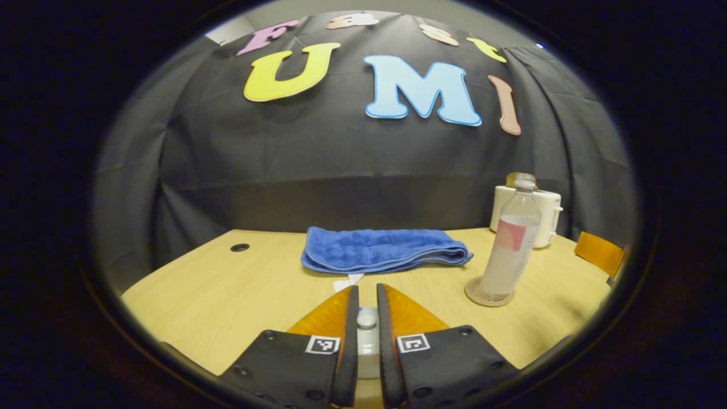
If I'm looking through this camera, how far away is the surface at (476, 98)?
[A] 43 centimetres [B] 28 centimetres [C] 65 centimetres

[A] 43 centimetres

Give me the range from the camera to the surface at (272, 191).
[A] 347 centimetres [B] 95 centimetres [C] 182 centimetres [D] 50 centimetres

[D] 50 centimetres

From the camera's point of view, is the surface at (445, 305) or the surface at (491, 173) farther away?
[A] the surface at (491, 173) [B] the surface at (445, 305)

[A] the surface at (491, 173)

Say whether the surface at (250, 261) sits closer to the lens than the surface at (463, 197) does.
[A] Yes [B] No

[A] Yes

Checking: how far is the surface at (476, 98) from the surface at (250, 261)?
[A] 150 centimetres [B] 88 centimetres [C] 30 centimetres [D] 51 centimetres

[B] 88 centimetres

i need the depth for the surface at (389, 284)
[A] 29 centimetres [B] 16 centimetres

[A] 29 centimetres

